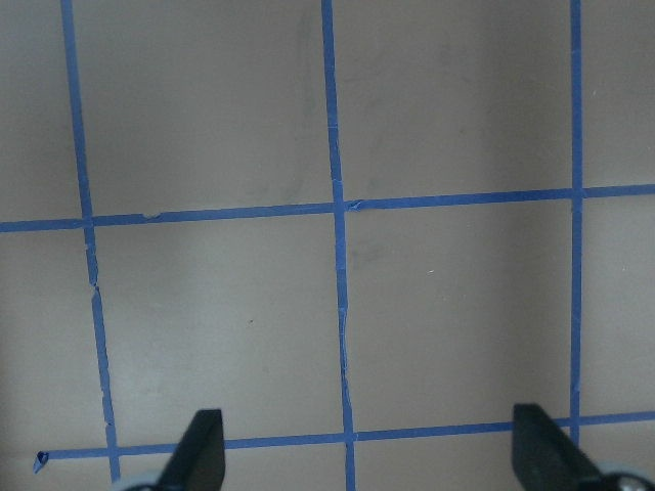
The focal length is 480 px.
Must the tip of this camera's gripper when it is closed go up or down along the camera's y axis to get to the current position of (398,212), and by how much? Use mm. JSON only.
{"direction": "up", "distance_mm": 92}

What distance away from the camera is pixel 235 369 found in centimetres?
48.1

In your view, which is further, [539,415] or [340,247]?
[340,247]

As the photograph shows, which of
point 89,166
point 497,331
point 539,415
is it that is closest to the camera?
point 539,415

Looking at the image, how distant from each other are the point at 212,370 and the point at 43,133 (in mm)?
280

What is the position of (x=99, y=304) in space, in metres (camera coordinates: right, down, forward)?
(-0.226, 0.056, 0.468)

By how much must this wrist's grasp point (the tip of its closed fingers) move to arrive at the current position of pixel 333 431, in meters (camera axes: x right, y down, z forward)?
(-0.008, 0.133, 0.332)

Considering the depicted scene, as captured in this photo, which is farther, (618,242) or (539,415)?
(618,242)

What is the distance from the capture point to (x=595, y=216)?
1.547 feet

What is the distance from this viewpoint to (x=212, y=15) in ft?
1.441

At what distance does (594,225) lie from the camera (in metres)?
0.473

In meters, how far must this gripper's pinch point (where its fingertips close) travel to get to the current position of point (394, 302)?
0.321

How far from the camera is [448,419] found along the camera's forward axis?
1.620 feet

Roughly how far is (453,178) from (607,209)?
0.517 feet

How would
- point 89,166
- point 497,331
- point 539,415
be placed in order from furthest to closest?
point 497,331, point 89,166, point 539,415

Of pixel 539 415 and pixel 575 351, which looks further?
pixel 575 351

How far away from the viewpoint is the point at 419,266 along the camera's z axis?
1.553 feet

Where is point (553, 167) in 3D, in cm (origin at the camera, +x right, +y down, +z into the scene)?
(21.9, -7.8, 46.5)

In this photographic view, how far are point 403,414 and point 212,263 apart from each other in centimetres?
25.0

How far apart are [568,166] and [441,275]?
0.163 metres

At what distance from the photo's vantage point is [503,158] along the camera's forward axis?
1.517 feet

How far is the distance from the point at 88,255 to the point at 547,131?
0.461 meters

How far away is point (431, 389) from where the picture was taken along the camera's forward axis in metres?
0.489

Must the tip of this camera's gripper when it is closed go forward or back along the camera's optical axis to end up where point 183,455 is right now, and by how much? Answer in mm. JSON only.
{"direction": "back", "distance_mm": 42}

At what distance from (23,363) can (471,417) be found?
1.505ft

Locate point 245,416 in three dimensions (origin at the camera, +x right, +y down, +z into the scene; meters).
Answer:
(-0.086, 0.174, 0.488)

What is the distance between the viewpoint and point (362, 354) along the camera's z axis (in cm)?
48.3
